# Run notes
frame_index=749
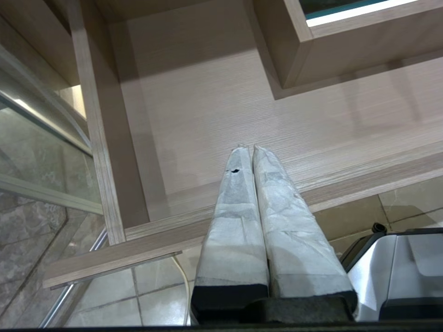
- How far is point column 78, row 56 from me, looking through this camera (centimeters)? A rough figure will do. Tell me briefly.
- 34 cm, roughly.
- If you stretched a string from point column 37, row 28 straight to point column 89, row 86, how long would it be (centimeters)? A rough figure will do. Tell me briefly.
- I get 13 cm.
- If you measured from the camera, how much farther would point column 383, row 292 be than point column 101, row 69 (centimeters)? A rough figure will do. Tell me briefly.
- It's 6 cm farther away.
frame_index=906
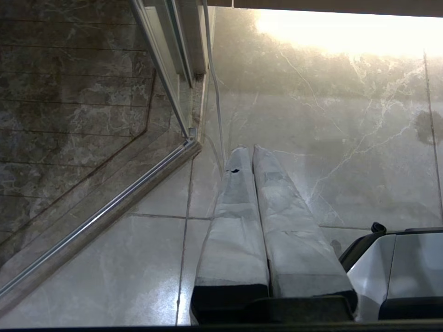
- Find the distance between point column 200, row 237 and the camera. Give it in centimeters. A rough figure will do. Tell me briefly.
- Approximately 60 cm.
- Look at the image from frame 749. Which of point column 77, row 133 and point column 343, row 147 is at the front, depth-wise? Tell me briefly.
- Going with point column 343, row 147.
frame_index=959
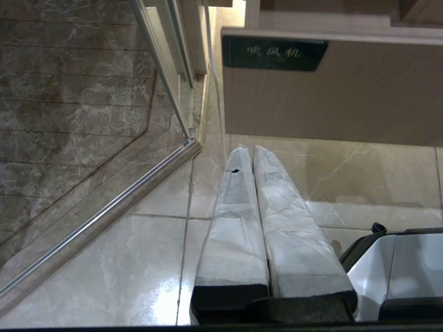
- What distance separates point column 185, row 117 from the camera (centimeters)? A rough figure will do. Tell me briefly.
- That's 56 cm.
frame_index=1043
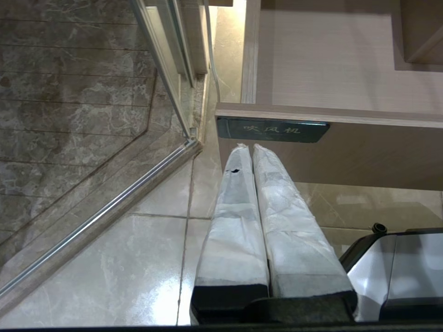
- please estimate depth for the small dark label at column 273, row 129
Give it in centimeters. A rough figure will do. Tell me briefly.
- About 27 cm.
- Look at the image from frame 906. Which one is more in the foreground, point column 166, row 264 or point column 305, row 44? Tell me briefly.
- Point column 166, row 264, it seems.
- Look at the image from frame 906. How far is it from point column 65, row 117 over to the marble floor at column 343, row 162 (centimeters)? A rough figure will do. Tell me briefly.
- Close to 60 cm.
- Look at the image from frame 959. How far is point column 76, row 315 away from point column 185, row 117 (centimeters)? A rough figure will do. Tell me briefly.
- I get 42 cm.
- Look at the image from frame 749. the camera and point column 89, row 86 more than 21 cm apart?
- yes
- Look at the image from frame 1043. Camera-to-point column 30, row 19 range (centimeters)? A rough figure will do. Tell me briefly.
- Around 72 cm.
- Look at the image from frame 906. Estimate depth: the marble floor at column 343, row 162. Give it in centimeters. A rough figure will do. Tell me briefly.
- Close to 64 cm.
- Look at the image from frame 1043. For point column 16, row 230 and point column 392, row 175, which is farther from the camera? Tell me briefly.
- Point column 16, row 230, by depth.
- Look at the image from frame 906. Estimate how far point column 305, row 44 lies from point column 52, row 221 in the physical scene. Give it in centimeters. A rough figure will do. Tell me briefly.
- Around 68 cm.
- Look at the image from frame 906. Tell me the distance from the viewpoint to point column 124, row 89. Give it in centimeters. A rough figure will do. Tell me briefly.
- The camera is 67 cm from point column 124, row 89.
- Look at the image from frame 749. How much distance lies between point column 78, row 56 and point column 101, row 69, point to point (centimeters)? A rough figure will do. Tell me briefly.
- Around 3 cm, point to point.
